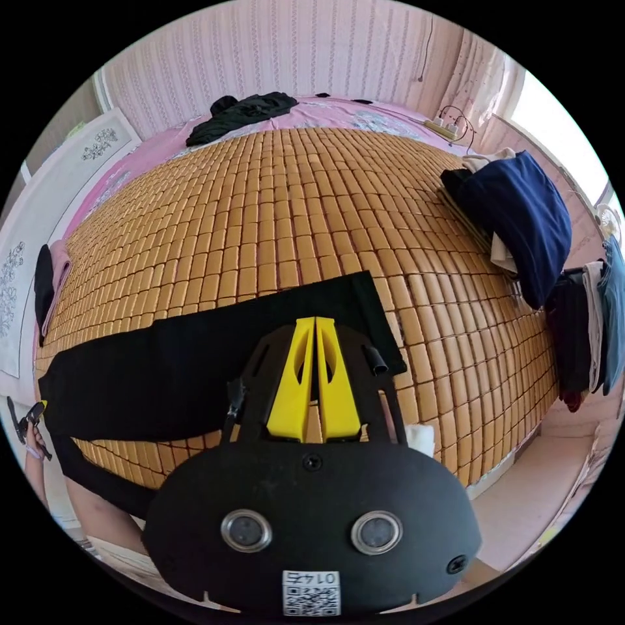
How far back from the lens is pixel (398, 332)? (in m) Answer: 0.167 meters
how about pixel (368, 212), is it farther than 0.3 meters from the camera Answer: no
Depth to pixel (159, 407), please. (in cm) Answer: 13.5 centimeters
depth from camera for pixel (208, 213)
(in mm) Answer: 226 millimeters
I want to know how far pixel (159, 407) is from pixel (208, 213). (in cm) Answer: 26.9 centimeters
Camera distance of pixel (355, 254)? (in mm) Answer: 196 millimeters
